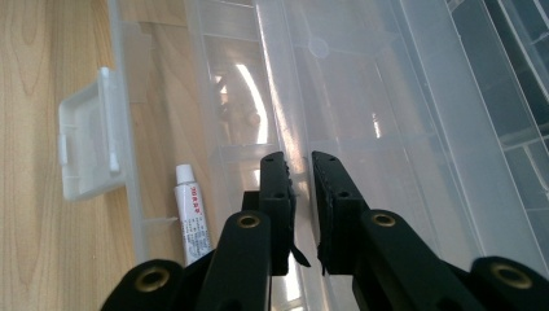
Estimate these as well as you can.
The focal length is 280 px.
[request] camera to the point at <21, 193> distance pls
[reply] That's 202 mm.
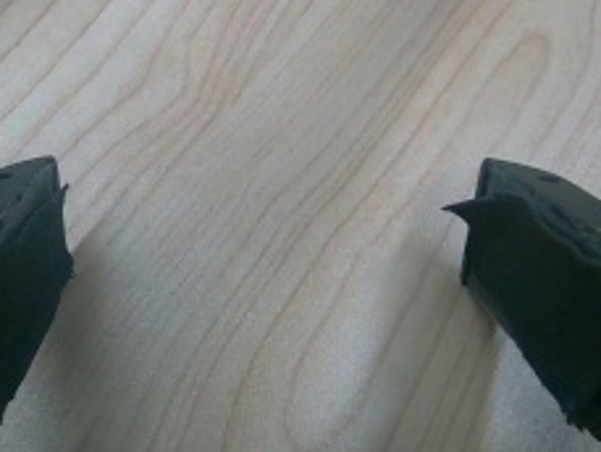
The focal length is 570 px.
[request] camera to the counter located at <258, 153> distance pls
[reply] That's 114 mm.
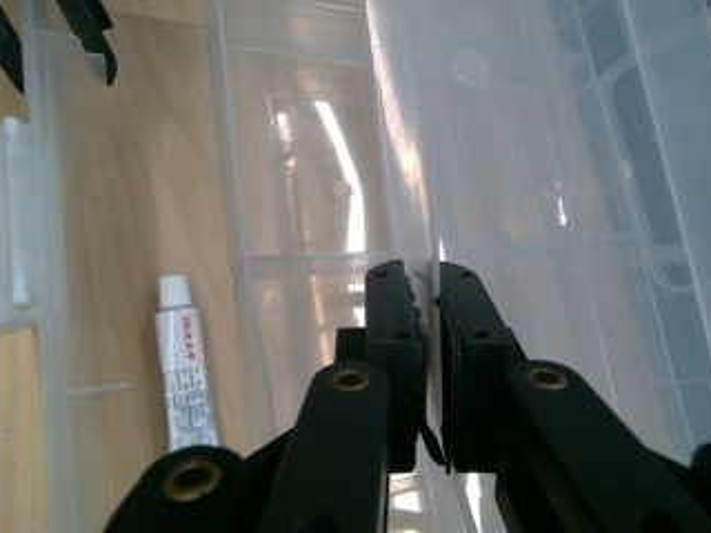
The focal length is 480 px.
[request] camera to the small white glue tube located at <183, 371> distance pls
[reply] That's 233 mm.
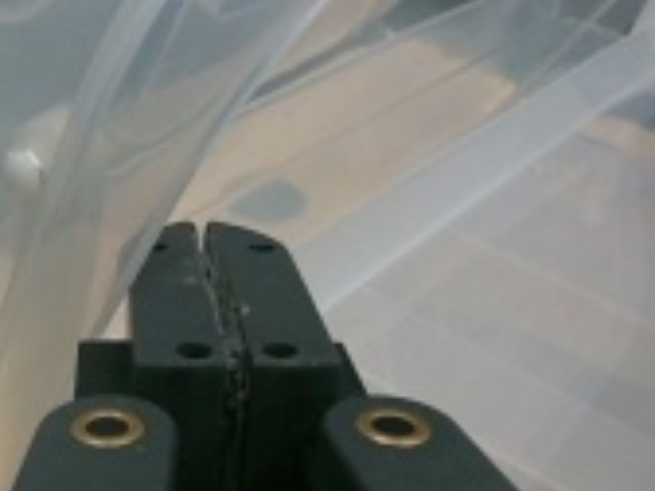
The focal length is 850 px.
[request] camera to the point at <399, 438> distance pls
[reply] That's 77 mm.
